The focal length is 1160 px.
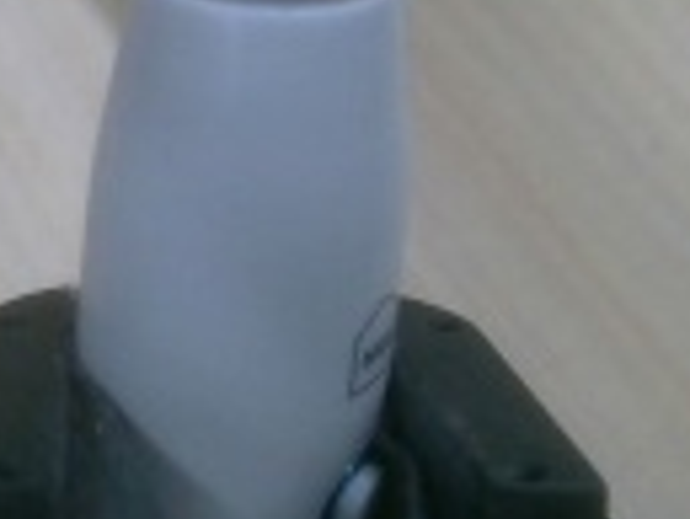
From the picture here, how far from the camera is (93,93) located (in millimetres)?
233

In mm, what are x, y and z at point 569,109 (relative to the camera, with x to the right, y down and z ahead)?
(45, -31, 256)

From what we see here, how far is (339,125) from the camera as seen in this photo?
0.08m

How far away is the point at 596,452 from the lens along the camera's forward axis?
0.23 metres

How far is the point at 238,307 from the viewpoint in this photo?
0.08m

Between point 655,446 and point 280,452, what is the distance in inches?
6.34

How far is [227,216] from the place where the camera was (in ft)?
0.26

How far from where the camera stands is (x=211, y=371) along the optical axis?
3.32 inches

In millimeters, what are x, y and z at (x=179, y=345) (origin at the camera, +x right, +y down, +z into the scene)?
(-12, 6, 84)

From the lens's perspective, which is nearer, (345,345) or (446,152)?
(345,345)

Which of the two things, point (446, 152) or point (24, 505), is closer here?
point (24, 505)

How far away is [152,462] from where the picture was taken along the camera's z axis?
0.289ft

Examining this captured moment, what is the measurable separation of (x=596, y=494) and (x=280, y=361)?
0.074 feet

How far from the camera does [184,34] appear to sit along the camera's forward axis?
0.08 meters

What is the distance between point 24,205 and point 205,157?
6.02 inches

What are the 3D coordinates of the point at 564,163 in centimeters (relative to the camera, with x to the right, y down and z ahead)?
(4.3, -1.9, 25.1)

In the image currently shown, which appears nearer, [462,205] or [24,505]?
[24,505]

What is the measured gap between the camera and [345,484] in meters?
0.09

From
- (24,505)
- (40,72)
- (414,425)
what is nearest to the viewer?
(24,505)

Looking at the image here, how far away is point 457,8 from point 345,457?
18.2 centimetres

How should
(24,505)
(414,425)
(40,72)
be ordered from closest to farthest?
(24,505) < (414,425) < (40,72)

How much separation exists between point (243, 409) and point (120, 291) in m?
0.01
